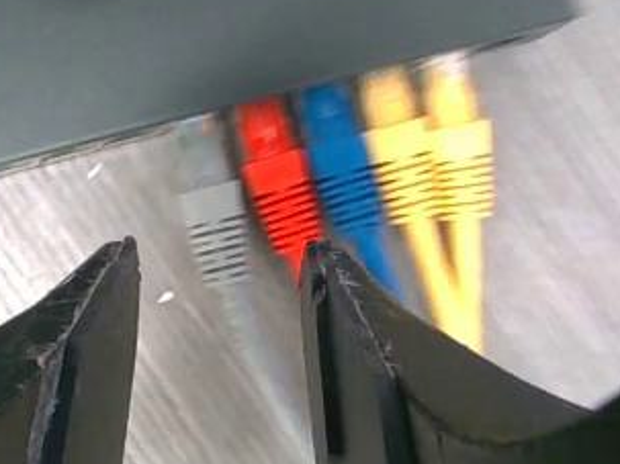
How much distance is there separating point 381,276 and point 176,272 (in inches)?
1.92

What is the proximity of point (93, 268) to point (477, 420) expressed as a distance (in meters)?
0.07

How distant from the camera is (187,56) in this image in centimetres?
16.5

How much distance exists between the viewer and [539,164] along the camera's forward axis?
0.652 ft

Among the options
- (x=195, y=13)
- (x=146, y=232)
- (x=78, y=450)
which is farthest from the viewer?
(x=146, y=232)

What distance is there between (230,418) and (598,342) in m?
0.09

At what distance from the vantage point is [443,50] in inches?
6.71

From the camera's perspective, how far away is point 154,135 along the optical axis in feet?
0.61

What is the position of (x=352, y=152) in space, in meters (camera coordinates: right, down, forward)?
(0.009, -0.018, 0.176)

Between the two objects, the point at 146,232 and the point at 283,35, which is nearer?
the point at 283,35

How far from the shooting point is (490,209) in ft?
0.65

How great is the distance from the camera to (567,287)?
201 mm

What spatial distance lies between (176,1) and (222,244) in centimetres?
5.4

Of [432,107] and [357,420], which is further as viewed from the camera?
[432,107]

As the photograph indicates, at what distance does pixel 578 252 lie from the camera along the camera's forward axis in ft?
0.66

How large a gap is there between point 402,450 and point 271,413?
0.12m

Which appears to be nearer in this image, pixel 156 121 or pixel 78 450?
pixel 78 450

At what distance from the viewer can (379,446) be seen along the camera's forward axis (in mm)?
82

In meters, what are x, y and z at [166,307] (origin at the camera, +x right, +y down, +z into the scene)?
(-0.034, 0.018, 0.192)

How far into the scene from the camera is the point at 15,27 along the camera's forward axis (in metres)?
0.16

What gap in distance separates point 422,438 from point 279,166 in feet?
0.37

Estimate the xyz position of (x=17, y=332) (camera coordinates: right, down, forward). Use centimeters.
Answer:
(-3.6, 1.2, 9.7)

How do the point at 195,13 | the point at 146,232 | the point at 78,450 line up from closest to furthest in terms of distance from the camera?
the point at 78,450, the point at 195,13, the point at 146,232
